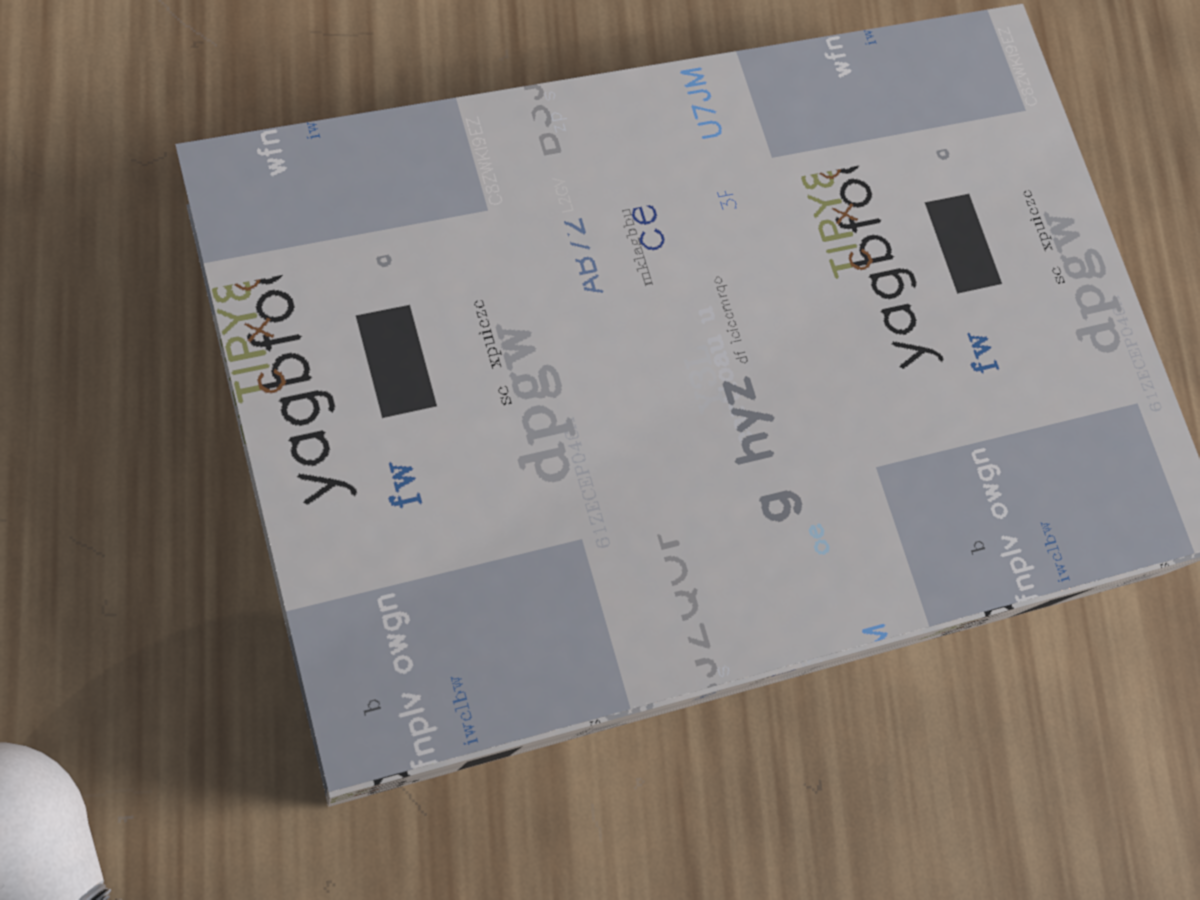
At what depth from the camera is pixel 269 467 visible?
300mm

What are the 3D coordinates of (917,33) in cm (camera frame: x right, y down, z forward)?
(7.5, -9.8, 35.7)

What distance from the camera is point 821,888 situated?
326mm

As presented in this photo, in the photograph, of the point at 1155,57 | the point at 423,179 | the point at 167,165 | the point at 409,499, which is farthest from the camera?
the point at 1155,57

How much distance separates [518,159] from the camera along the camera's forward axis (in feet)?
1.078

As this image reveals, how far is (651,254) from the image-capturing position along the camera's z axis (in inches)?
12.91

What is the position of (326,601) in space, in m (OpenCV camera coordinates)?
(-0.053, 0.029, 0.294)

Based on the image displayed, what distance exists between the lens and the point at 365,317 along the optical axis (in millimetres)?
312

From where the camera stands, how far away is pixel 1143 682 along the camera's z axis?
353mm

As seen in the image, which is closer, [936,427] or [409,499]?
[409,499]

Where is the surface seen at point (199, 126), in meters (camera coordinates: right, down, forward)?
(-0.092, -0.075, 0.350)

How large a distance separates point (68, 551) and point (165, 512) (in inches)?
0.83

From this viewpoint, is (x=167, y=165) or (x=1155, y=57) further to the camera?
(x=1155, y=57)

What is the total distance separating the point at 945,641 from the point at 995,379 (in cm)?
6.1

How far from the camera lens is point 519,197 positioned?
0.326 m

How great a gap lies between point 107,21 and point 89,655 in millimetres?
148

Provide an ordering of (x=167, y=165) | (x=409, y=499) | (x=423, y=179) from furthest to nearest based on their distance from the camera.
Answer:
(x=167, y=165) > (x=423, y=179) > (x=409, y=499)

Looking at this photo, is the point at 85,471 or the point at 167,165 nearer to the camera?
the point at 85,471

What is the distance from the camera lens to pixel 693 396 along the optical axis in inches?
12.61

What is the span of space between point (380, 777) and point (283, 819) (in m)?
0.036

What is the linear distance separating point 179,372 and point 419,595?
0.264ft

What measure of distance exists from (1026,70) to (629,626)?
0.167 m

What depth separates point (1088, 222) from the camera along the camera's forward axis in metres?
0.350
